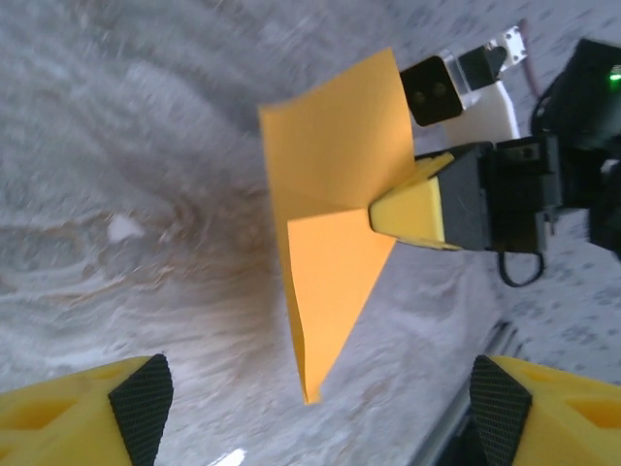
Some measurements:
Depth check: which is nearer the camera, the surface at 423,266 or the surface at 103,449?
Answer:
surface at 103,449
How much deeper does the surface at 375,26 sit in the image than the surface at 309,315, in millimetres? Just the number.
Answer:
436
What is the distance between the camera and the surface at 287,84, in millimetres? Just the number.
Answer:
406
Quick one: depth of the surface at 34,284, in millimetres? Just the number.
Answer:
198
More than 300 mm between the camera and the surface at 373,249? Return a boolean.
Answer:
false
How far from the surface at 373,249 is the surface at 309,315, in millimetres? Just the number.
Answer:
52
